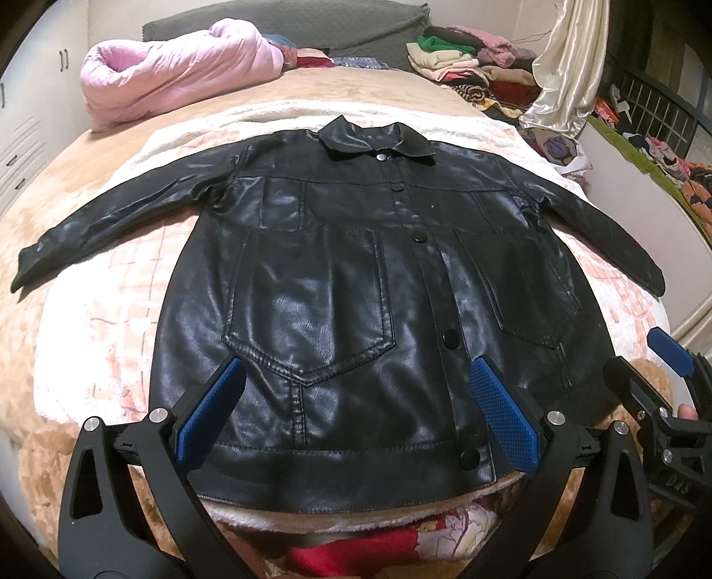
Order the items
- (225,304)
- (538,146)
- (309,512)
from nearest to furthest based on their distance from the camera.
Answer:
(309,512), (225,304), (538,146)

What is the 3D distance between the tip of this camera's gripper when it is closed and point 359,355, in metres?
0.05

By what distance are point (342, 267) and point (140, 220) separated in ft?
0.85

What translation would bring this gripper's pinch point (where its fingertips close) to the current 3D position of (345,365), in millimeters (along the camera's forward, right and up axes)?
(46, -8, -18)

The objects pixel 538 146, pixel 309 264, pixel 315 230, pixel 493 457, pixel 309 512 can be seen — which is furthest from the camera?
pixel 538 146

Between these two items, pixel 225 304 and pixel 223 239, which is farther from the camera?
pixel 223 239

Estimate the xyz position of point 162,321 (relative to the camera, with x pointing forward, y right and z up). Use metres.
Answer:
(0.178, -0.156, -0.029)

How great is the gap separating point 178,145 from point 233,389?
541 mm

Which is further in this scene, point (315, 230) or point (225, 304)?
point (315, 230)

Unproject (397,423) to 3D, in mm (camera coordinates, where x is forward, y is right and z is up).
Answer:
(155, 25, -86)

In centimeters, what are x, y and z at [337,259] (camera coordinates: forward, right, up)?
(23.5, -1.7, 2.3)

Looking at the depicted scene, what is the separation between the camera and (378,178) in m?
0.35

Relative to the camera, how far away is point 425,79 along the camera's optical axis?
1.29 m

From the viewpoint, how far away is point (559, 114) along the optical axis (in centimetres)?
118.1

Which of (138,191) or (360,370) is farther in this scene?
(138,191)

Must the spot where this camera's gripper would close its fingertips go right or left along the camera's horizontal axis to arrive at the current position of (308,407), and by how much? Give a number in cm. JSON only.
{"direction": "left", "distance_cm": 3.0}

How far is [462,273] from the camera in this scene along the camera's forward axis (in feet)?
0.78

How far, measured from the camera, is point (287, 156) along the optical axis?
1.195 feet

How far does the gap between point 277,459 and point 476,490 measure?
0.422 feet

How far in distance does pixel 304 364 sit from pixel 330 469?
71 mm

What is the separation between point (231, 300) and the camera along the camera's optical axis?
197mm

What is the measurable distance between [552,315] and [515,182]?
0.838 ft

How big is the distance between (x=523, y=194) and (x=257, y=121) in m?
0.53

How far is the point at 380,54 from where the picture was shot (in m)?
1.45

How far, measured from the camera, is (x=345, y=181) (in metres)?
0.34

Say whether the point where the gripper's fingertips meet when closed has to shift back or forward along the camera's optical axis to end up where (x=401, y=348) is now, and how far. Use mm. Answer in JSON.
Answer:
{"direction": "forward", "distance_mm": 57}

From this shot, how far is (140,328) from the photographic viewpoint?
0.18 meters
